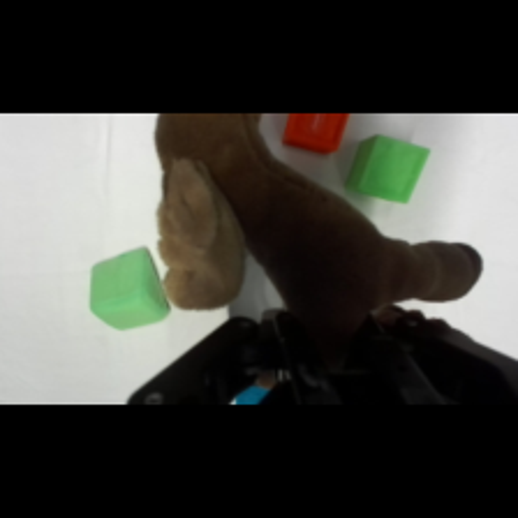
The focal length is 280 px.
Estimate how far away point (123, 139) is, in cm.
33.1
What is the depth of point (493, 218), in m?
0.34
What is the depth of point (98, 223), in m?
0.36
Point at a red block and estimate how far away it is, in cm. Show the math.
Position in the image: (315, 128)
Endpoints: (283, 134), (341, 134)
Apparent size = 341 - 283 = 58 px
Actual size ≈ 5.6 cm
Depth = focal length × actual size / apparent size = 280 × 5.6 / 58 = 27.0 cm
